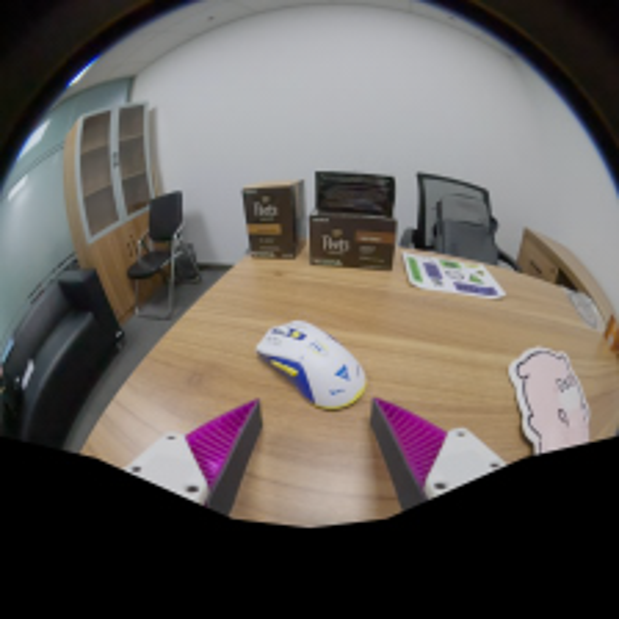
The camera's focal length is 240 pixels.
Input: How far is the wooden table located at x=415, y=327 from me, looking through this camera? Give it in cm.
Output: About 29.5 centimeters.
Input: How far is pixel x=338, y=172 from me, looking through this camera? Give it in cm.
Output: About 35.0 centimeters.
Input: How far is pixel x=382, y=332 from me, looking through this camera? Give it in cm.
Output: About 29.1 centimeters.
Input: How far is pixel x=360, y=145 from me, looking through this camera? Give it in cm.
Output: About 125.0 centimeters.
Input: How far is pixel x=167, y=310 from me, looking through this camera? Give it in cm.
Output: About 160.7 centimeters.
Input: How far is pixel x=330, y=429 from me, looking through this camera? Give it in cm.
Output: About 19.4 centimeters.
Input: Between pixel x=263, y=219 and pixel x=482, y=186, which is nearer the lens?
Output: Pixel x=263, y=219.
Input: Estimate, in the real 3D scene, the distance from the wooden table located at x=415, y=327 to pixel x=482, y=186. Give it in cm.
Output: About 154.1 centimeters.
